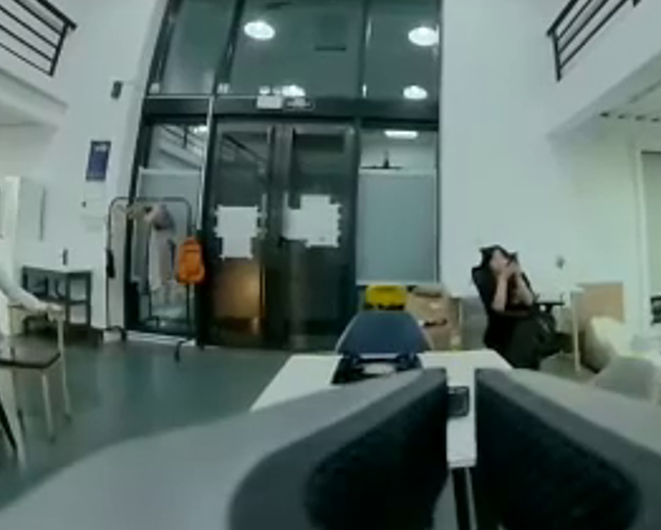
Q1. Could you tell me how far apart the distant table at <321, 377> and point <160, 397> really are?
A1. 2.26 m.

Q2. Depth to the distant table at <321, 377>, please.
A2. 1.15 m.

Q3. what is distance of point <581, 321> to the camera
A3. 3.27 m.

Q4. Which is the more distant of point <160, 397> and point <465, 56>?
A4. Point <465, 56>.

Q5. Give me the depth of point <117, 304>.
A5. 4.32 m.

Q6. Determine whether point <483, 155> is positioned at a distance of less than 8 m from the camera. True or false?
A6. True.

Q7. Say the depth of point <558, 44>.
A7. 3.18 m.

Q8. From this vantage point, how far off is point <253, 400>?
A8. 2.99 m.

